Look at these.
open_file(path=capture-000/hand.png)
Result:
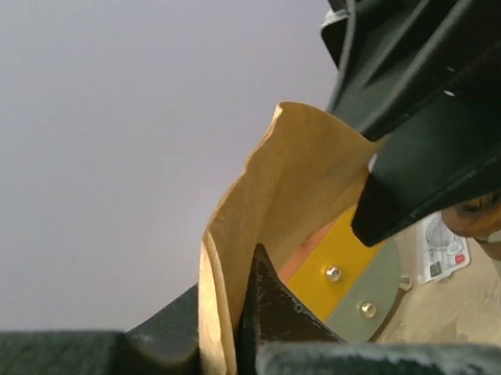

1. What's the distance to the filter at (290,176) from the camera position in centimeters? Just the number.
12.8
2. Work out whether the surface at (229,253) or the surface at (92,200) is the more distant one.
surface at (92,200)
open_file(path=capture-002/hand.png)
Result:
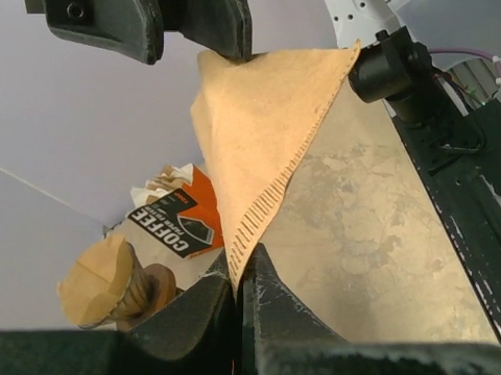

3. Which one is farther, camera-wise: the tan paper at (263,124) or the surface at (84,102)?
surface at (84,102)
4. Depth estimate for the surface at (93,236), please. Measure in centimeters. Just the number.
108.6
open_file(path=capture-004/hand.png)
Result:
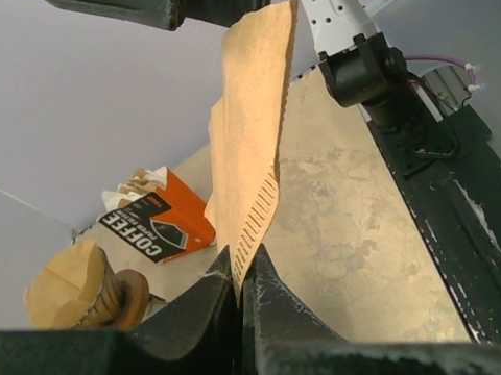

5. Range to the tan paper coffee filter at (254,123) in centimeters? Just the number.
11.2
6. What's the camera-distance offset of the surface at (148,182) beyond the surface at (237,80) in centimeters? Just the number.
55.7
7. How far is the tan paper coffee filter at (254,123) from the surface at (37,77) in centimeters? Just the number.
82.1
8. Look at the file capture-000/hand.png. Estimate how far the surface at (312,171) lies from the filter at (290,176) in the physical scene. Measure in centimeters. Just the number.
0.8
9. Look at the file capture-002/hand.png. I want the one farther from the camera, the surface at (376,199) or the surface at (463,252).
surface at (376,199)
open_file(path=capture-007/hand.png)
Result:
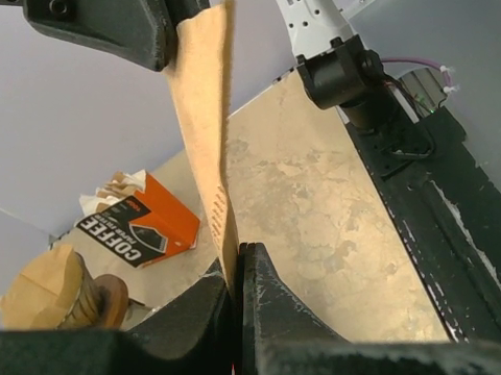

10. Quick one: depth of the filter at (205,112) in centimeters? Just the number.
11.2
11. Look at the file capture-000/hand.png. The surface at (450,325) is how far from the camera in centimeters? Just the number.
56.6
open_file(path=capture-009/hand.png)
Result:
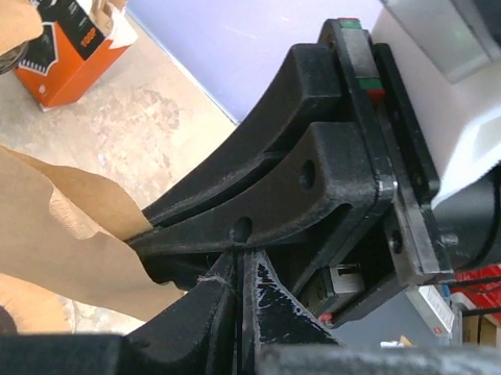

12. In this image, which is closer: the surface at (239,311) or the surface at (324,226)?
surface at (239,311)
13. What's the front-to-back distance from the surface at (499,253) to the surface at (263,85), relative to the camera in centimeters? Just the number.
62.4
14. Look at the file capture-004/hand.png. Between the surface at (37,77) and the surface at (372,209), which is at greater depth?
surface at (37,77)
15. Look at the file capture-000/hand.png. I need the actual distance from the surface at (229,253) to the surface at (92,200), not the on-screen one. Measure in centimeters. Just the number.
61.6
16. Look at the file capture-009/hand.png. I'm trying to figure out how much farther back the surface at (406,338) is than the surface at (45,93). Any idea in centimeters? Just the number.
28.8
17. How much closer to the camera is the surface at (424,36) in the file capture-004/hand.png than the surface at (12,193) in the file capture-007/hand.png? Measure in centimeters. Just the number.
32.6
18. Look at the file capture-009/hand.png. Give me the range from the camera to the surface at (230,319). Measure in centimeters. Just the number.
9.1
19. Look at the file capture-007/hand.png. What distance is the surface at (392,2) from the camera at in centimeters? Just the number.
72.8
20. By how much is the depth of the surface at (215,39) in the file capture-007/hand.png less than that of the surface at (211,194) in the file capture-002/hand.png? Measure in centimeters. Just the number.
59.6
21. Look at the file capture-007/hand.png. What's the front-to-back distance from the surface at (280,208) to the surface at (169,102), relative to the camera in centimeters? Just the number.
23.3
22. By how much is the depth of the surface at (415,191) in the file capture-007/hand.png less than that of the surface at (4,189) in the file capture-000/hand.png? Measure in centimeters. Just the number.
11.0
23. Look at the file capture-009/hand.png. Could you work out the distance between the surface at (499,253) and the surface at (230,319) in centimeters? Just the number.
10.2
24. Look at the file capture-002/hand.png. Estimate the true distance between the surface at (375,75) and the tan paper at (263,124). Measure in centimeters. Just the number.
42.8
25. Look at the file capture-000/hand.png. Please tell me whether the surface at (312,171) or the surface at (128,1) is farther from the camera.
surface at (128,1)
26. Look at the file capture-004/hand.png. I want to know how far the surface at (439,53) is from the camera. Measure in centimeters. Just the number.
61.9
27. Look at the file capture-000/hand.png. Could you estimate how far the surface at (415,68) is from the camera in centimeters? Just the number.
13.4
